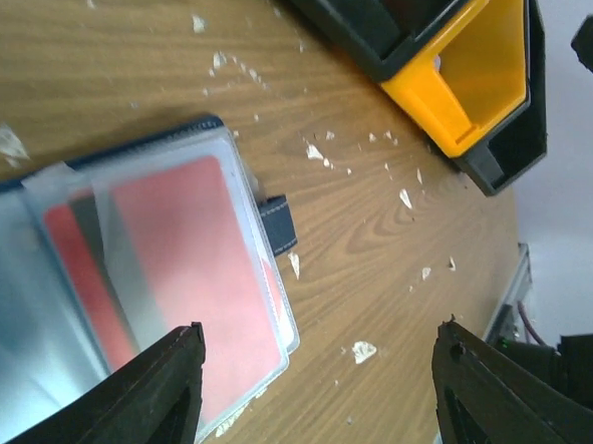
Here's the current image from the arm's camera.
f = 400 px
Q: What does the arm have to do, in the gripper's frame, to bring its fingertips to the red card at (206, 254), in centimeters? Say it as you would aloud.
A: four centimetres to the left, then zero centimetres up, then four centimetres forward
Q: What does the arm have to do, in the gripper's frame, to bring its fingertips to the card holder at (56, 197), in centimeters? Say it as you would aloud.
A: seven centimetres to the left, then three centimetres up, then two centimetres forward
